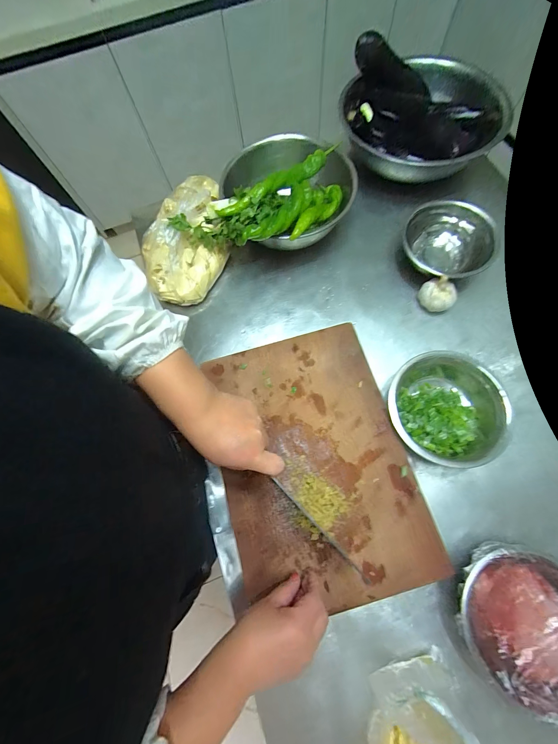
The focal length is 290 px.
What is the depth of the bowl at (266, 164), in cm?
57.5
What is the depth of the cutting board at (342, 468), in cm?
45.6
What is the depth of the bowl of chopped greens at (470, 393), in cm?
45.8
